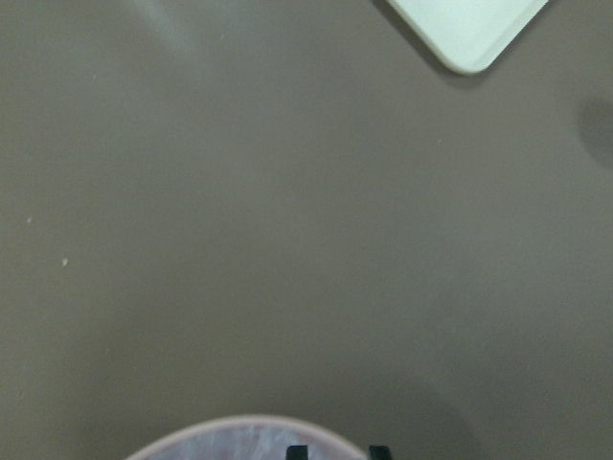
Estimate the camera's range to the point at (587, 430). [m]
It's about 0.376 metres away.
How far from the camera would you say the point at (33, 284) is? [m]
That's 0.274 metres.
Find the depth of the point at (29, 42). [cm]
Roughly 30.4 centimetres.
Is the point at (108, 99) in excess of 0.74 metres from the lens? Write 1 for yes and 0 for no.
0
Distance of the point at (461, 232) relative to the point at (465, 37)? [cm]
Best guess: 19.5 centimetres.
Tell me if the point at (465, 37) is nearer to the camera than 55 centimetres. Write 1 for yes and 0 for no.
1
